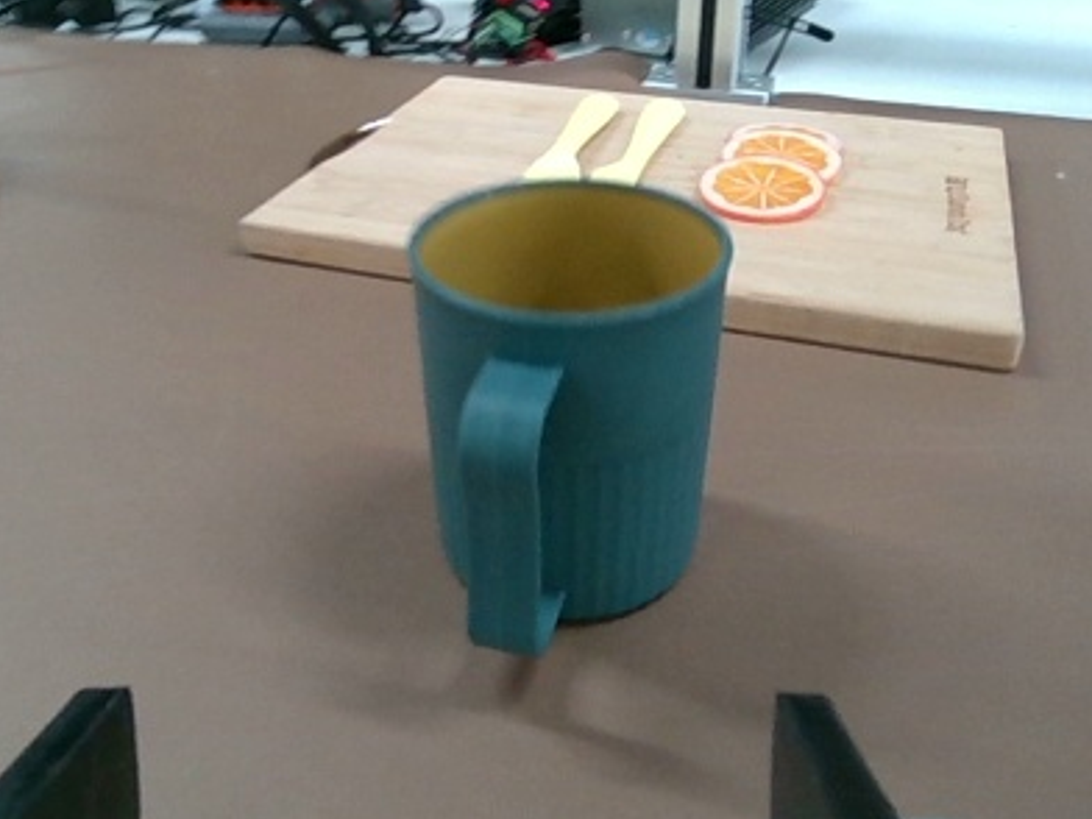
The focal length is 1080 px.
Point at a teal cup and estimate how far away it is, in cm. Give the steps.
Location: (564, 293)
Edge pixels: (562, 182), (610, 616)
Size in pixels = √((610 − 562)² + (616 − 182)²) = 437 px
True size ≈ 12.0 cm
Depth = focal length × true size ÷ size in pixels = 1080 × 12.0 ÷ 437 = 29.7 cm
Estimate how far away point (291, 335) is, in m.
0.43
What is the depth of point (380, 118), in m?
0.66
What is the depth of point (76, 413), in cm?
38.3
